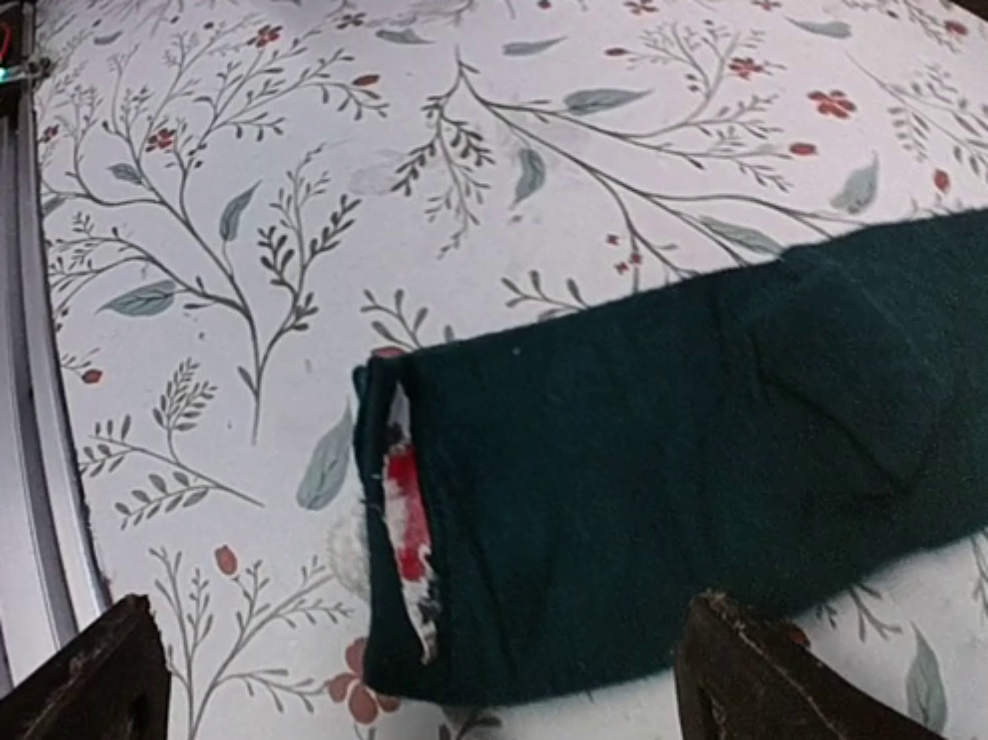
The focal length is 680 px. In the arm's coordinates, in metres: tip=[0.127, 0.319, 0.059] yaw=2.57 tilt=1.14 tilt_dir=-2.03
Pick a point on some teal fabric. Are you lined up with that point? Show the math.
Teal fabric: at (795, 421)
Spot straight below the gripper: (464, 660)
Error right in the image: about 0.076 m
Error up in the image: about 0.041 m
Image right, in the arm's axes = (cos(yaw), sin(yaw)) = (cos(2.57), sin(2.57)) = (-0.841, 0.541)
Image up, in the arm's axes = (-sin(yaw), cos(yaw)) = (-0.541, -0.841)
Move = error right * image right + error up * image up = 0.076 * (-0.841, 0.541) + 0.041 * (-0.541, -0.841) = (-0.086, 0.007) m
New position = tip + move = (0.127, 0.319) + (-0.086, 0.007) = (0.041, 0.326) m
Distance to move = sqrt((-0.086)^2 + 0.007^2) = 0.086 m
Lined up (within 0.02 m)? 0.086 >= 0.02, so no
